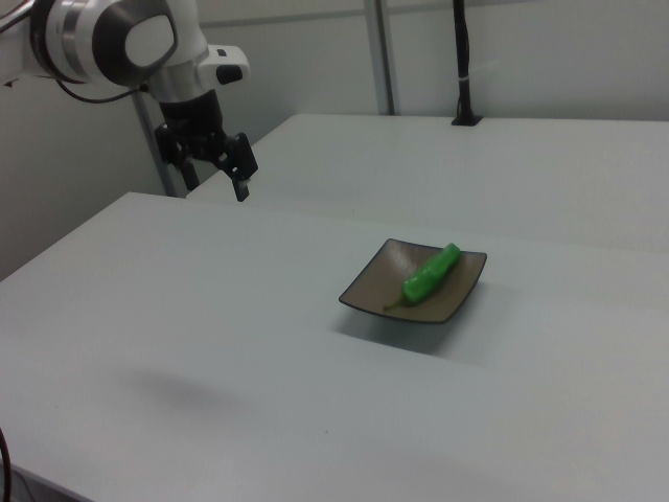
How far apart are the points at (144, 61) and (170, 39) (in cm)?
4.6
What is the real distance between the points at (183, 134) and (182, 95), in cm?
6.0
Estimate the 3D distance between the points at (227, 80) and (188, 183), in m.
0.195
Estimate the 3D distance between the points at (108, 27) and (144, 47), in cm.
4.3
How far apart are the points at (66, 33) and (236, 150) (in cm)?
24.9
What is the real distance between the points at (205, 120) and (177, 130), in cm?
4.0
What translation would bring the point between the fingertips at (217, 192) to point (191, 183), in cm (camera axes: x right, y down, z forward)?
-4.1, -1.5, 0.9
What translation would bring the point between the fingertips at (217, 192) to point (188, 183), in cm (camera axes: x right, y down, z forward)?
-4.4, -1.4, 0.3
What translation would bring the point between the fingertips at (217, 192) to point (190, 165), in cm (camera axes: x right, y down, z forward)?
-4.0, -4.0, 0.0
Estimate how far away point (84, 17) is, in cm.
66.2
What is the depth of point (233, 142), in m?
0.839
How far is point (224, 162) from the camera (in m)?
0.872
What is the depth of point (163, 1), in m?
0.711
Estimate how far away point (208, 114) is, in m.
0.827
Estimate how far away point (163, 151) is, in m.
0.914
